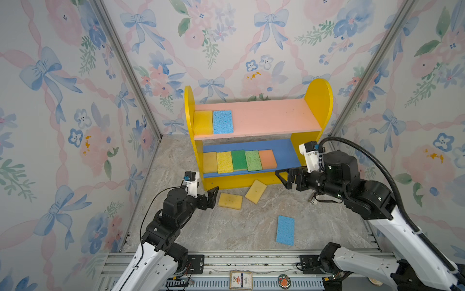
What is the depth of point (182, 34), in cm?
80.7
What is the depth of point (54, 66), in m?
0.52
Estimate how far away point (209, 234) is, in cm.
83.5
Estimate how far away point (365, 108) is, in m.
0.96
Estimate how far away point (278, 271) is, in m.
0.74
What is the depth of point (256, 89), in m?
1.00
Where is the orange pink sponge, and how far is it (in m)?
(267, 158), 0.906 m
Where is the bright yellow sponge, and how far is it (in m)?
(224, 158), 0.912 m
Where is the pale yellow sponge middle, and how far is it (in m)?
(209, 159), 0.907 m
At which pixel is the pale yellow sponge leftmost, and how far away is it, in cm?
(235, 201), 91.7 cm
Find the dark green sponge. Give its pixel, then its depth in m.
(239, 164), 0.892 m
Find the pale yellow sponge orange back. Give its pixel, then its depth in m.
(258, 189), 0.960 m
